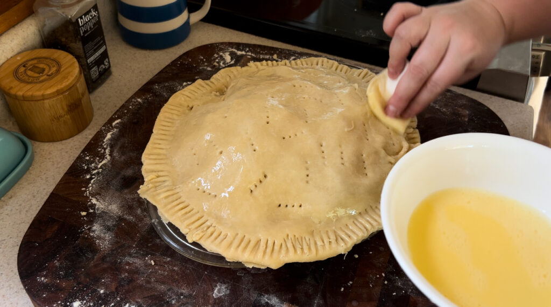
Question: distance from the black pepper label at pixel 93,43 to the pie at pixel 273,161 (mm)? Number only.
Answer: 275

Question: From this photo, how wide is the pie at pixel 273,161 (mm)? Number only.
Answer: 258

